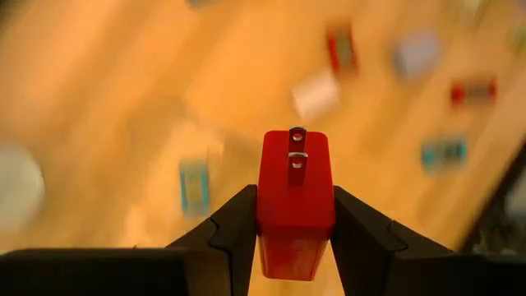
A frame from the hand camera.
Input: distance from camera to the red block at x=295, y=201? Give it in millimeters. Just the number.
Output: 92
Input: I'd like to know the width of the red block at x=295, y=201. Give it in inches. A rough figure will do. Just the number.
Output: 1
